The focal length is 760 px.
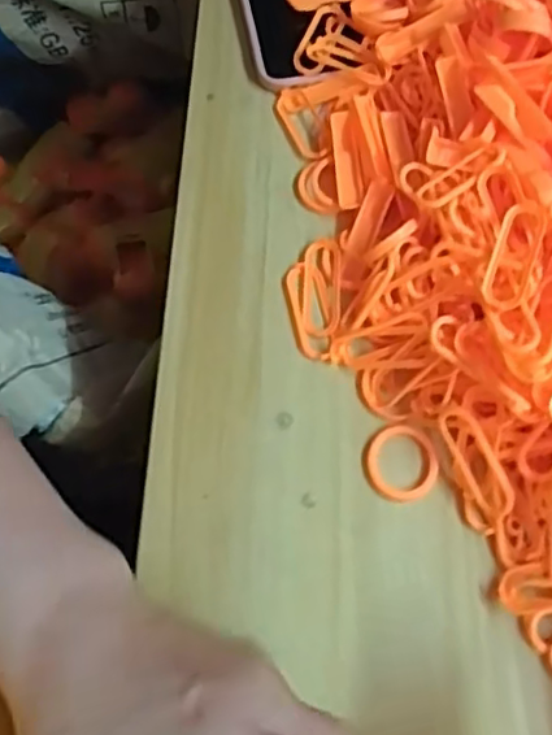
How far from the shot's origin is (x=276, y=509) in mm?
398

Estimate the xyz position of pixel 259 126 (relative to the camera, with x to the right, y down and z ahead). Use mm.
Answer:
(-10, -151, 453)

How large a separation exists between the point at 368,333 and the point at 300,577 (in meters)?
0.116

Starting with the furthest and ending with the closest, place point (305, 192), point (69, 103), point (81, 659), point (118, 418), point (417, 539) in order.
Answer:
1. point (69, 103)
2. point (118, 418)
3. point (305, 192)
4. point (417, 539)
5. point (81, 659)

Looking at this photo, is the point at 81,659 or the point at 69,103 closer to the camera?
the point at 81,659

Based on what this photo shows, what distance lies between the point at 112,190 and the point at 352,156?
0.536 m

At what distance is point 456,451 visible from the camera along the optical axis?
381mm

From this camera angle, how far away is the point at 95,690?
11.36 inches

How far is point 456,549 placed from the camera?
0.391 metres

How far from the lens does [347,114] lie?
0.435 meters

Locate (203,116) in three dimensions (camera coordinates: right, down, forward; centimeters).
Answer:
(-4.6, -15.9, 45.8)

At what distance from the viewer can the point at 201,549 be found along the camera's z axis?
39.1cm

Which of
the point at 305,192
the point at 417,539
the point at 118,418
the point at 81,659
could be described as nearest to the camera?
the point at 81,659

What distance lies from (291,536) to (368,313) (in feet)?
0.364

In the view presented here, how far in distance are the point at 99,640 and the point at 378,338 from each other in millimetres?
187

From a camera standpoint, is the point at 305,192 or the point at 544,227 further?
the point at 305,192

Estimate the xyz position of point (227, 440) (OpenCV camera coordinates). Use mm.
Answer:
(-22, 31, 405)

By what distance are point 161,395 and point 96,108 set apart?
1.941ft

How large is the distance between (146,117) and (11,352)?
1.551ft

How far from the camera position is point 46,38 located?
689mm

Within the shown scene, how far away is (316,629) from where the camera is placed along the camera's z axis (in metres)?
0.383

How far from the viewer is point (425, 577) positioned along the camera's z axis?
391mm
